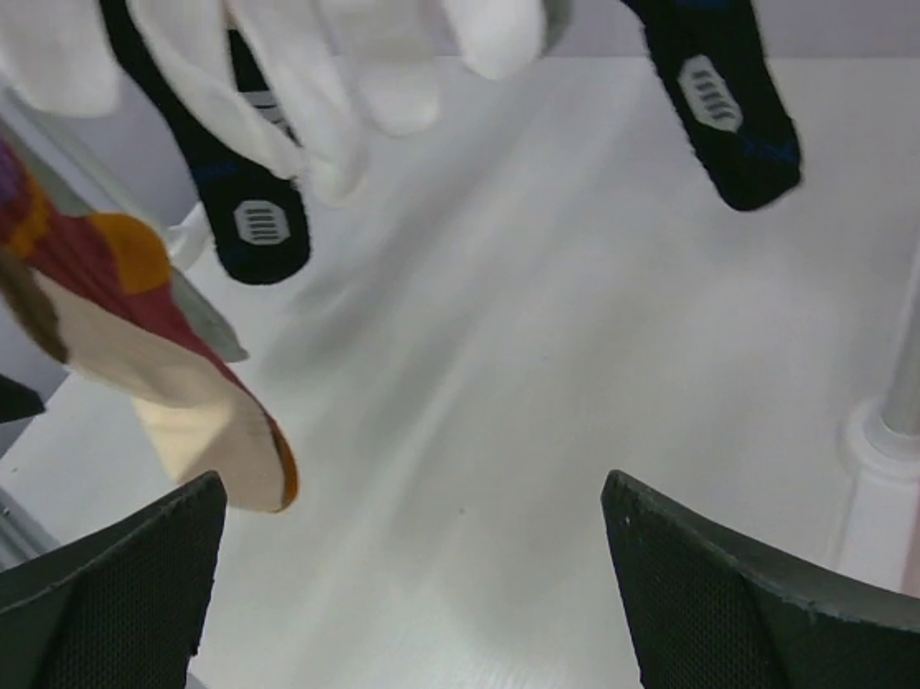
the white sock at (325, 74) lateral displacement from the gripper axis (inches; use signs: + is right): -0.9
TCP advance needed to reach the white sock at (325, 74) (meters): 0.105
